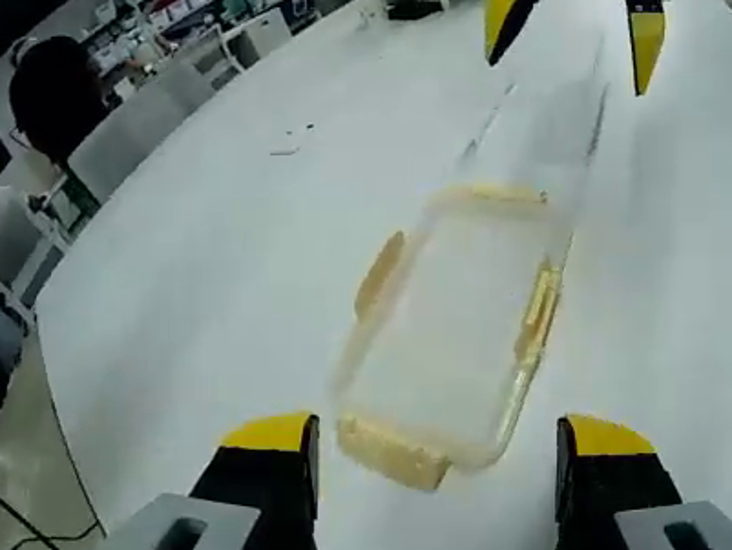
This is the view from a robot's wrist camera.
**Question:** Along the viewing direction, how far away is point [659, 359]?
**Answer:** about 16 centimeters

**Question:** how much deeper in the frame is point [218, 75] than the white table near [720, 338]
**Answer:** about 260 centimeters

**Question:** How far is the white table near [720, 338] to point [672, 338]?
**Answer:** about 3 centimeters

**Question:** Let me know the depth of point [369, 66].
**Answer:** about 57 centimeters

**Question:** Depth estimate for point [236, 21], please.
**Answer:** about 353 centimeters

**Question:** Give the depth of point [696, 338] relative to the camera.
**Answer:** about 15 centimeters

